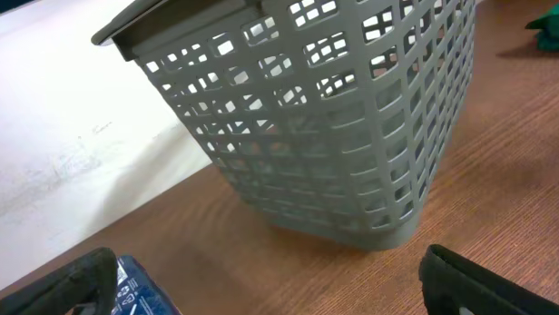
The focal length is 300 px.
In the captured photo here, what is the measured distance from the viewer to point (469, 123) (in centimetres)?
41.1

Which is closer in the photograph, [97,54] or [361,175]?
[361,175]

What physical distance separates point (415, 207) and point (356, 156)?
101 millimetres

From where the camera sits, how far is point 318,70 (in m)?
0.174

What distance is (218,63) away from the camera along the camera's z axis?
0.205 meters

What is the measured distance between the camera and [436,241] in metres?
0.282

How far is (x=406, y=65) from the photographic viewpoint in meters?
0.193

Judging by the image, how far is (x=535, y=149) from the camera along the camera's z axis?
0.326 meters

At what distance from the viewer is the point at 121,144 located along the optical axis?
1.815 ft

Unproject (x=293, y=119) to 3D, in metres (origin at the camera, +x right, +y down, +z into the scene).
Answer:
(0.010, -0.027, 0.211)

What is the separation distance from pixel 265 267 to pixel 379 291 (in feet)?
0.425

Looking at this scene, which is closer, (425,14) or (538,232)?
(425,14)

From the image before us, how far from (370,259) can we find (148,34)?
0.279 meters

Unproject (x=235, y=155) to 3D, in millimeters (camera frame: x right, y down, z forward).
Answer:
(-43, -2, 286)

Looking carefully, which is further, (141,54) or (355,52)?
(141,54)

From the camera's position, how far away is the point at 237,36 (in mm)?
181

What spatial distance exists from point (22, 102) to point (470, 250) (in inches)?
25.59
